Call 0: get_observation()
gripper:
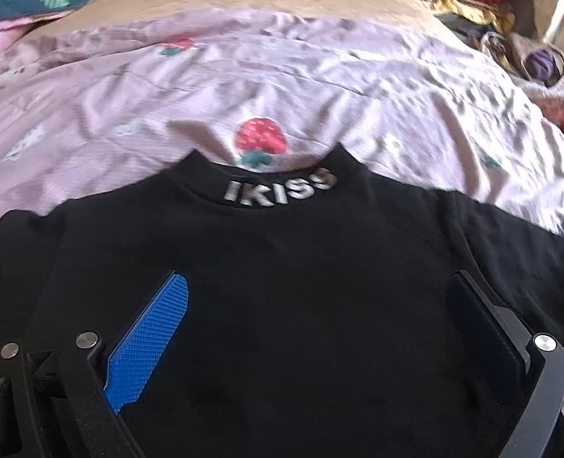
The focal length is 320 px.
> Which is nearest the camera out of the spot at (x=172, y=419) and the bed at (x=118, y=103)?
Should be the spot at (x=172, y=419).
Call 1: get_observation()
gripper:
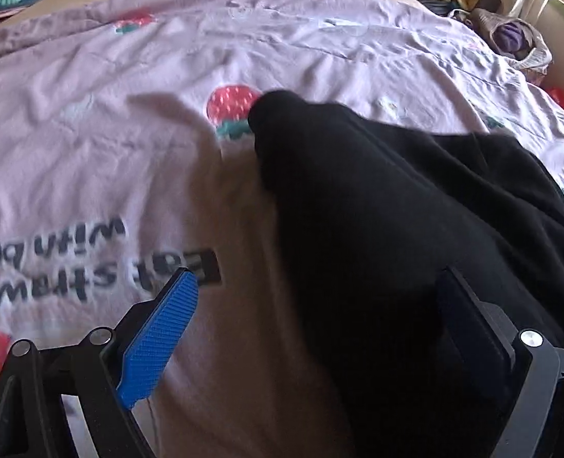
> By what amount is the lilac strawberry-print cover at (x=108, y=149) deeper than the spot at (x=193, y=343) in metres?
0.061 m.
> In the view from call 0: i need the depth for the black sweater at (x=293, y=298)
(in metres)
The depth is 0.214 m.
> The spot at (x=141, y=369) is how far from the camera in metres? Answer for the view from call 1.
Estimated at 0.075 m.
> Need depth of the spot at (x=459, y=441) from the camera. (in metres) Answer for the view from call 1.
Around 0.080 m.
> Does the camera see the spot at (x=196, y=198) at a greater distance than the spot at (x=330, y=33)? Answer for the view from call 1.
no
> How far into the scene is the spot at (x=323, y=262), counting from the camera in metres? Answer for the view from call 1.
Somewhere near 0.137 m.
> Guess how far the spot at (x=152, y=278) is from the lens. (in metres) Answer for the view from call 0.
The camera is 0.211 m from the spot at (x=152, y=278).
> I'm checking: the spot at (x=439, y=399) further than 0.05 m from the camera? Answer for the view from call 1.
yes
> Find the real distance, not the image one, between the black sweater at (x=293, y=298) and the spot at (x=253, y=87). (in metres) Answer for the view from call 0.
It comes to 0.266 m.
